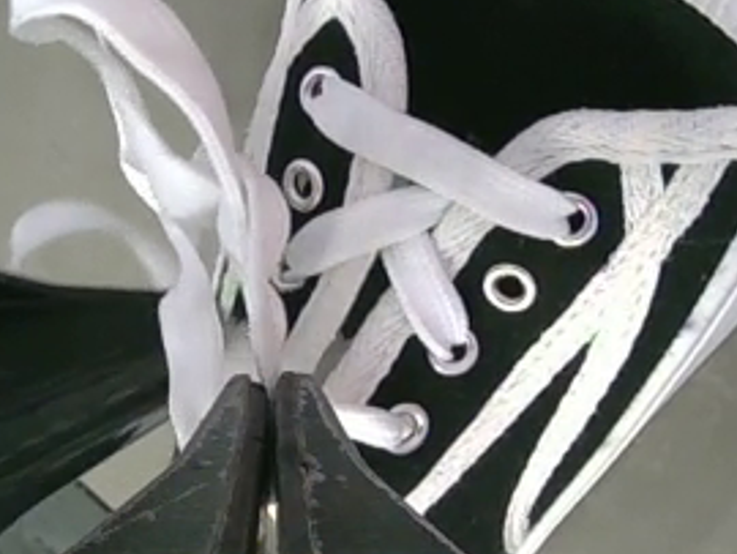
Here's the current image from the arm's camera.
At what distance from the camera does pixel [184, 356] appear? Give it in centimetres. Number only.
17.0
Compared with pixel [672, 88], is pixel [156, 522] farther from the camera? (yes/no)
no
How far does pixel [247, 361] lie from the point of view of this shot? Give it in centimetres. Number only.
17.3
how far away is pixel [511, 260] from the camera in this shot
Give it in centimetres. Number only.
17.0
